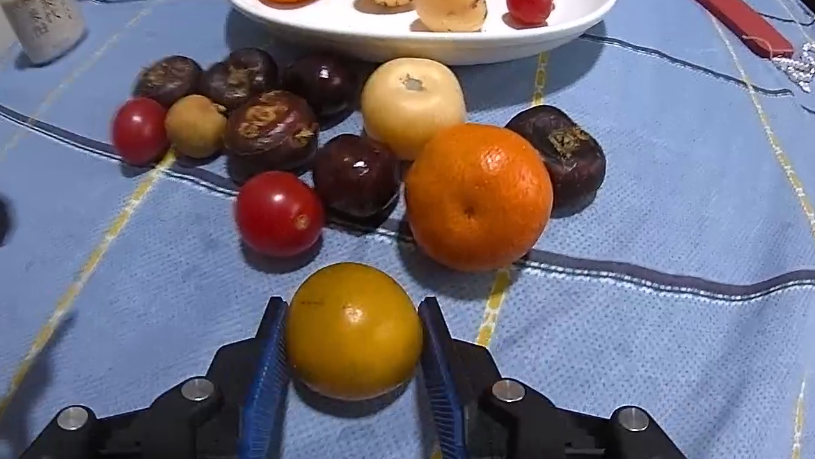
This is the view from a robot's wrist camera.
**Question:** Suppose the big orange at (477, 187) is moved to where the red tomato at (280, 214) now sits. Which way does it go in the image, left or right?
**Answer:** Left.

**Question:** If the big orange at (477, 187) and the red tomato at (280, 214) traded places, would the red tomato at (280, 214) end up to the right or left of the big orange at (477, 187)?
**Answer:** Right.

